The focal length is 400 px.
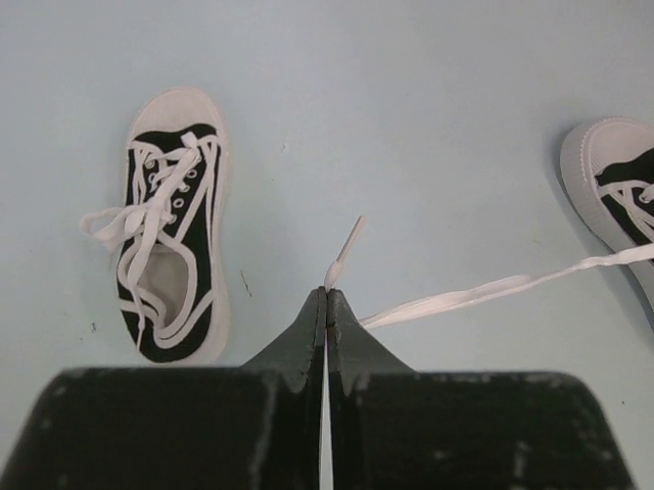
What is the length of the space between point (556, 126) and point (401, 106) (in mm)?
153

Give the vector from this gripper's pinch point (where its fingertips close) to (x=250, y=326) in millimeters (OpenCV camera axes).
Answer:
(-69, 52, 205)

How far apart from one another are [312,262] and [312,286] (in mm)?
21

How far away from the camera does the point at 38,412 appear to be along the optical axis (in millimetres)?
33

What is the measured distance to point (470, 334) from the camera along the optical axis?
0.353 m

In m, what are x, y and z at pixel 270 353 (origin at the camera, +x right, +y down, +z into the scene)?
(-0.013, 0.023, 0.087)

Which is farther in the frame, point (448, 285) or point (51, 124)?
point (51, 124)

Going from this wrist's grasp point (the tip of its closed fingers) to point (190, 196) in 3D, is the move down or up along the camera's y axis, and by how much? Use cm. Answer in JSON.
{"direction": "up", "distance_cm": 5.8}

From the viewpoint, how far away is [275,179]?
0.377m

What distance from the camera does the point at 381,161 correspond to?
0.380m

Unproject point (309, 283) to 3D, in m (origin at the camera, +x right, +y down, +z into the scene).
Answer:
(-0.019, 0.032, 0.361)

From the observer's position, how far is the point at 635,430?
340mm

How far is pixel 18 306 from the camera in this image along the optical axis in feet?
1.169

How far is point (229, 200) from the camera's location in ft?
1.227

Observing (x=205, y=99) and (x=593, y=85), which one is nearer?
(x=205, y=99)

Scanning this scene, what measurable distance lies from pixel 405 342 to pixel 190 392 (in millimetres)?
335

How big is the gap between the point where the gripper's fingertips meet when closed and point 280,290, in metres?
0.216

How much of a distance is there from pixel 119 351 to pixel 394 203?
0.924ft

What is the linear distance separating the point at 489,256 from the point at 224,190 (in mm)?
248

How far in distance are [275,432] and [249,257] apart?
33.2cm

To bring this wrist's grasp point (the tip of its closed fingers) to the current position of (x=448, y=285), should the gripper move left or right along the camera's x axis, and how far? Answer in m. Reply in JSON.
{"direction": "right", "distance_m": 0.108}

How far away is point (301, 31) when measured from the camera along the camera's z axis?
1.322 feet

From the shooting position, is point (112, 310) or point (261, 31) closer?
point (112, 310)

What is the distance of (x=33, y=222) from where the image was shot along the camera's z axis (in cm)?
36.9

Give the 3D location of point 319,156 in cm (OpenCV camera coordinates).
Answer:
(-1.1, -8.7, 38.1)
